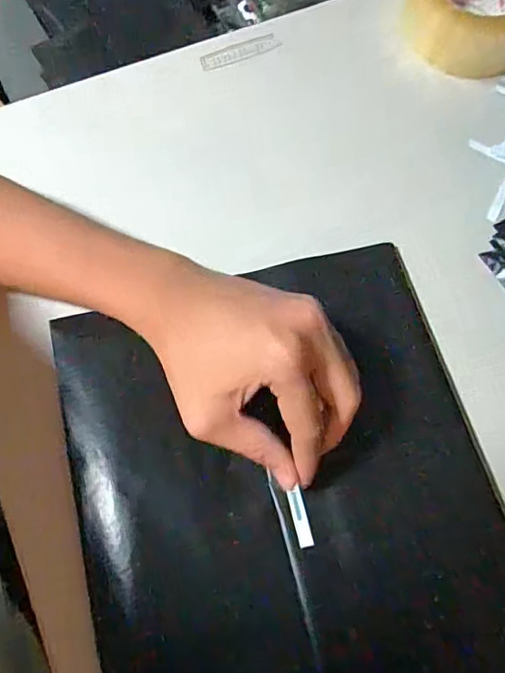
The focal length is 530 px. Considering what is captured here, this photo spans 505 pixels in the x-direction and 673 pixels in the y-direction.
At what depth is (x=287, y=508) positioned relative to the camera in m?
0.321

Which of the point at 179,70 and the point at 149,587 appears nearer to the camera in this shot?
the point at 149,587

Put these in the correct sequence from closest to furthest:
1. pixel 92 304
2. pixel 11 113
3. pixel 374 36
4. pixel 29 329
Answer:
pixel 92 304, pixel 29 329, pixel 11 113, pixel 374 36

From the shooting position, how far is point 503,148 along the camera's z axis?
17.07 inches

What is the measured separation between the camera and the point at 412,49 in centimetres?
45.5

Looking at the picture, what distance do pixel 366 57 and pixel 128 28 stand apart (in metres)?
0.621

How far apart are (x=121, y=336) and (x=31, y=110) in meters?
0.216

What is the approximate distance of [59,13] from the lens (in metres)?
0.887

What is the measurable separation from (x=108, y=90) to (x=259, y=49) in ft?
0.468

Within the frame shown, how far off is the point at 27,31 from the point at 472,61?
853mm

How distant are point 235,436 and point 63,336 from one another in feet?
0.466

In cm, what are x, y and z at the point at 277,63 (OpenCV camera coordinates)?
(2.3, -24.7, 45.9)

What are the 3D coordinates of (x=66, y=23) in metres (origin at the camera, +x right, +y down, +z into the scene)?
(-0.336, -0.563, 0.901)

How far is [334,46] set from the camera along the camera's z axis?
0.465 metres

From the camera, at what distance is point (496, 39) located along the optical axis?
0.443 m

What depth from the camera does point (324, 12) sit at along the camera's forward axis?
0.470 meters

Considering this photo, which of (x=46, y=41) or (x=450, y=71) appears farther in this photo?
(x=46, y=41)

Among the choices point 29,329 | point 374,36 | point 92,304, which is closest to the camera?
point 92,304

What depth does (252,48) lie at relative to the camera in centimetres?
45.8

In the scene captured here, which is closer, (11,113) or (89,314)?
(89,314)

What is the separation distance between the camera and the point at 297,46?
46.5 cm

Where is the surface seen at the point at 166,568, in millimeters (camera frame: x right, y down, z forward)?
(-50, 135, 319)

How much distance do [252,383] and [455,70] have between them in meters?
0.378
